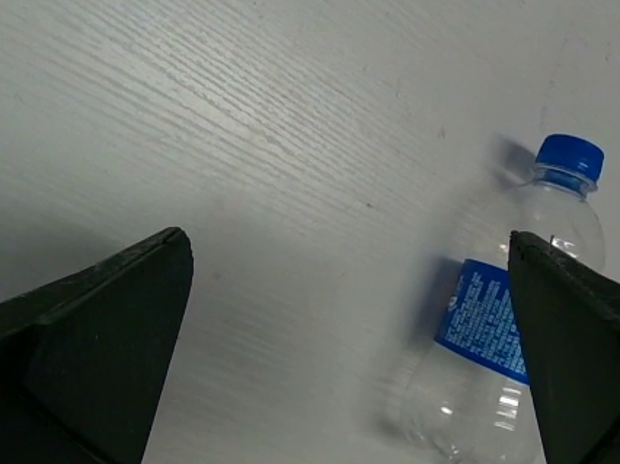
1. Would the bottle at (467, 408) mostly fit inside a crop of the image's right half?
yes
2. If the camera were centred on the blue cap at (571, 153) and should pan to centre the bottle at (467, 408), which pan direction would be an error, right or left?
right
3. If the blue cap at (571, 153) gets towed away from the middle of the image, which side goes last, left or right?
left
